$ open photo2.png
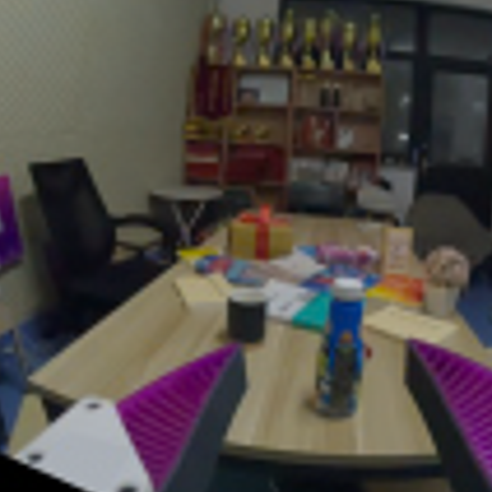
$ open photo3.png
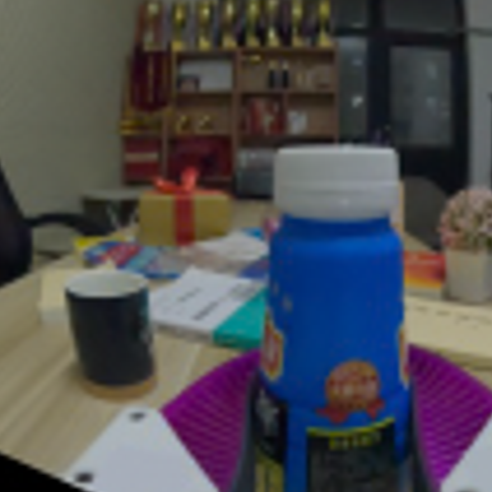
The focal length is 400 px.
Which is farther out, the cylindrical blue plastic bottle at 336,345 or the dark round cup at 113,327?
the dark round cup
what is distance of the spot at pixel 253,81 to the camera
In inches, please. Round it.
128 in
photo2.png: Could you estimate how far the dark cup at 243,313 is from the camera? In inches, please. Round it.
30 in
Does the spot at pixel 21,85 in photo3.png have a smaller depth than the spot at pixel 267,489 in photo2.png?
no
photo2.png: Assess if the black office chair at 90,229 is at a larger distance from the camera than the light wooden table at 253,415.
yes
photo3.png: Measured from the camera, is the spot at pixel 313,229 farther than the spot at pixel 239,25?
no
